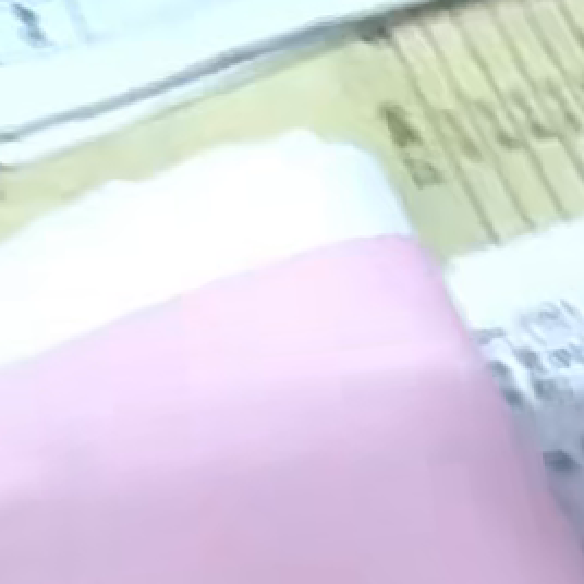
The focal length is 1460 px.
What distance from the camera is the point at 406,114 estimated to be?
0.24m

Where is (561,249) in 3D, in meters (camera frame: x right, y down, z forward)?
(0.041, -0.007, 0.224)

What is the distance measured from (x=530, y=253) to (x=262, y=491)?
6.7 centimetres

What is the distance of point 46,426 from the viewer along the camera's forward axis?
7.26 inches

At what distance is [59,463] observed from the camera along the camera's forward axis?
0.18m

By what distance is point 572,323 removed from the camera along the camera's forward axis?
0.706ft

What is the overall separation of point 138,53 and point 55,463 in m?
0.08

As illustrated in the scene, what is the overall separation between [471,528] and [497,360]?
0.111 ft

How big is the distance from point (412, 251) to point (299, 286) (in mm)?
19

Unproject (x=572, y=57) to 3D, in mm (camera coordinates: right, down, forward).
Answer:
(48, -40, 245)

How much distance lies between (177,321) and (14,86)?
56 millimetres

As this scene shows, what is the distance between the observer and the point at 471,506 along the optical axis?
0.603 ft

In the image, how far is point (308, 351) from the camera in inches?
7.46

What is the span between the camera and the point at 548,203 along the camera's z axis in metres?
0.23

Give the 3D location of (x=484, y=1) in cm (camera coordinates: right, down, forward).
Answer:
(3.3, -5.0, 24.8)

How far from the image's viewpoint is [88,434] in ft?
0.60

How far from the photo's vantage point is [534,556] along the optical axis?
0.18 meters

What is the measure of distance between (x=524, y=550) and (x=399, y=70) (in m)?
0.09
